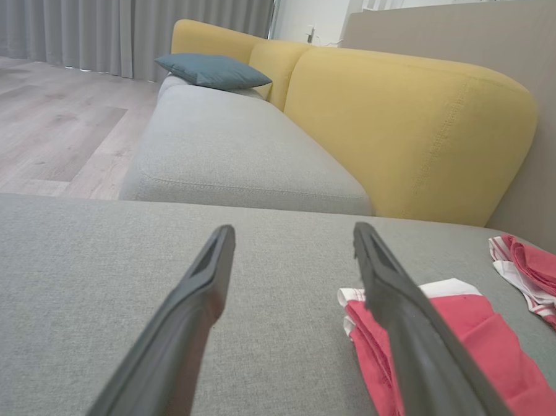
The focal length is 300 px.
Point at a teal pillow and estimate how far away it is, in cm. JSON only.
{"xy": [211, 71], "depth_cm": 155.1}
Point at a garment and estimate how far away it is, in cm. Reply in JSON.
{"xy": [480, 328], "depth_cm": 23.2}
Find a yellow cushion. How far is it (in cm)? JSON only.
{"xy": [423, 121], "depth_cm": 67.8}
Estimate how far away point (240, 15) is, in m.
3.262
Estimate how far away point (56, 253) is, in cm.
28.6
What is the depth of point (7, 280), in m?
0.245
